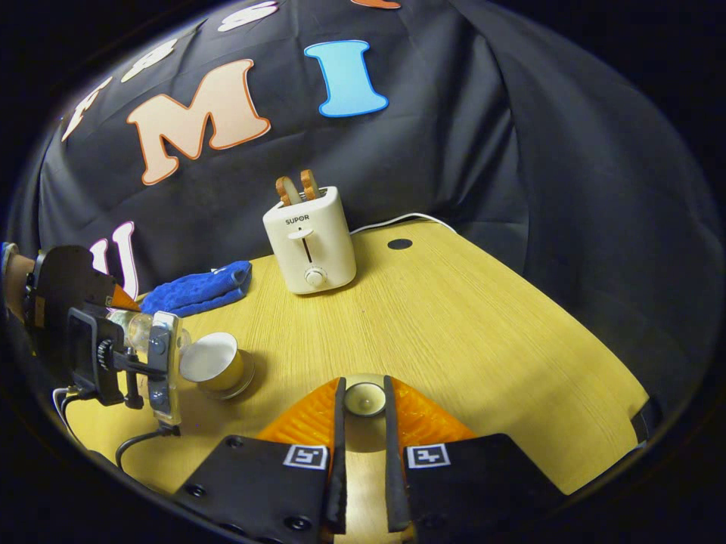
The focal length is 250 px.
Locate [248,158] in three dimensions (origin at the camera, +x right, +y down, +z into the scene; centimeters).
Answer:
(-28.9, -32.8, 50.3)

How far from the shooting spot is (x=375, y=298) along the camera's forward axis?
1.221 ft

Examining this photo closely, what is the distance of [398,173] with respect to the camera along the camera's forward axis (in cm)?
55.2

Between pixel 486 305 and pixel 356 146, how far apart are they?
49.4cm

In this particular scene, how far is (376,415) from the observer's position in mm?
109

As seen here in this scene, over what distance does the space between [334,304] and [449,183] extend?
453mm

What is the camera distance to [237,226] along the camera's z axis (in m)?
0.592

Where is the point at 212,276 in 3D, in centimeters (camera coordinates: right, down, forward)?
(-36.8, 1.1, 51.6)

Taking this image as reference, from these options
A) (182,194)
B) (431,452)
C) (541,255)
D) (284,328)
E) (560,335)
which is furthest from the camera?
(541,255)

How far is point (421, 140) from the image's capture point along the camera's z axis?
50.3 cm

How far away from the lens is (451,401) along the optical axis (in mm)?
184

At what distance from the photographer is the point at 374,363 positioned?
252 millimetres

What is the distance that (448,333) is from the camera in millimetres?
267

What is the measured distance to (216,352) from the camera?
23.6cm

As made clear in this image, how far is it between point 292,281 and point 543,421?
0.410 m

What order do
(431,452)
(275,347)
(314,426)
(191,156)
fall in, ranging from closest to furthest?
(431,452) → (314,426) → (275,347) → (191,156)

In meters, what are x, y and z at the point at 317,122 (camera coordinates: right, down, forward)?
(-0.113, -0.417, 0.485)

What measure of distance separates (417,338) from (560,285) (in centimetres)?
54.3

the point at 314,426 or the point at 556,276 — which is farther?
the point at 556,276

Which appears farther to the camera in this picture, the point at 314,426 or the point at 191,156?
the point at 191,156

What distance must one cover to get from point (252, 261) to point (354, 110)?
0.534 metres

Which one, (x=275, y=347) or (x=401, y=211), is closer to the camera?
(x=275, y=347)

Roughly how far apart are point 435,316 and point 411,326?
36mm
